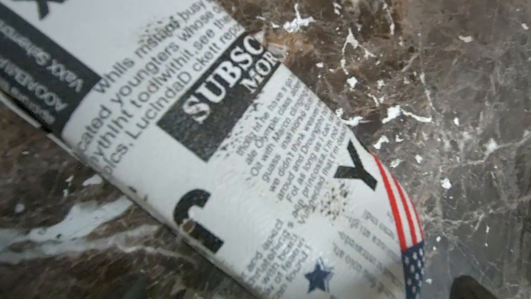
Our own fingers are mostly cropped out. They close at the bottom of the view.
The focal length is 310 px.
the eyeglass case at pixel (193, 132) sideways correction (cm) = 2.7 left
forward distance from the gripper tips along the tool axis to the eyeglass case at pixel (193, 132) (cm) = 0.8
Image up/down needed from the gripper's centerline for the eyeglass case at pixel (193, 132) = up
